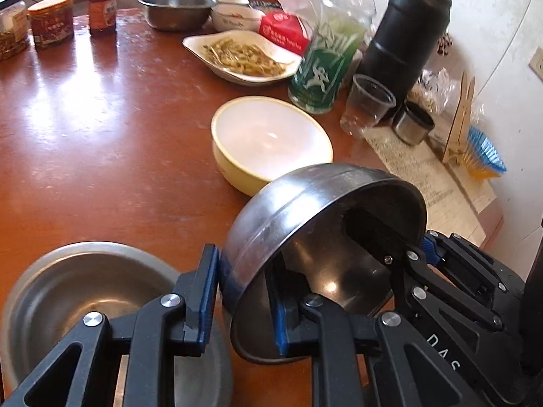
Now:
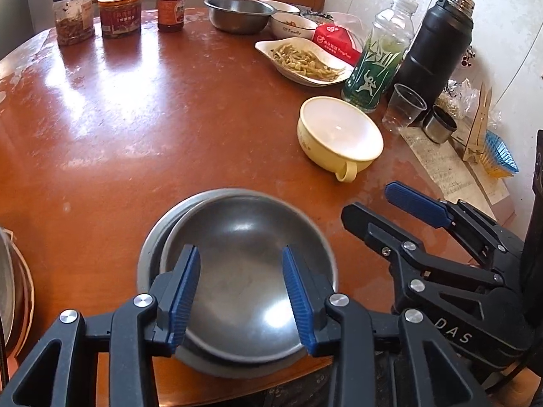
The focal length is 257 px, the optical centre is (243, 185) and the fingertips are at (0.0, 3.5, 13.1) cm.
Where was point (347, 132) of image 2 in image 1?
[286, 142]
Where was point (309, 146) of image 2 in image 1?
[222, 166]
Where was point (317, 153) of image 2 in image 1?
[233, 176]
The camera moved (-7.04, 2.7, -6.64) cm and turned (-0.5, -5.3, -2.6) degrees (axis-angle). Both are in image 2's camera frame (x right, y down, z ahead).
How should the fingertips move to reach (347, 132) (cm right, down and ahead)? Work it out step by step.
In image 1: (286, 142)
Lens distortion: too large to triangulate
Depth ≈ 32.6 cm
Right of the camera ≈ 14.3 cm
Down from the camera ≈ -7.2 cm
From the fingertips = (right, down, depth) - fingertips = (14.3, -7.2, 32.6) - (0.0, 3.5, 13.1) = (14.3, -10.7, 19.5) cm
Would closing now pinch that exact spot? no
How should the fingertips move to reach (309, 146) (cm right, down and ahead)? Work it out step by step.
In image 1: (222, 166)
Lens distortion: small
Without the rotation = (222, 166) rotated by (0.5, 5.3, 2.6) degrees = (247, 163)
Shift in x = 247 - 309 = -62 px
Pixels from centre = 247 - 243 = 4 px
Depth = (focal length × move right - pixels from centre × move ahead) / shift = (257 × (-7.04) - 4 × (-6.64)) / (-62) = (-1809.28 - (-26.56)) / (-62) = -1782.72 / (-62) = 28.8 cm
Right of the camera ≈ 7.6 cm
Down from the camera ≈ -4.5 cm
From the fingertips = (right, down, depth) - fingertips = (7.6, -4.5, 28.8) - (0.0, 3.5, 13.1) = (7.6, -8.0, 15.7) cm
Would closing now pinch that exact spot? no
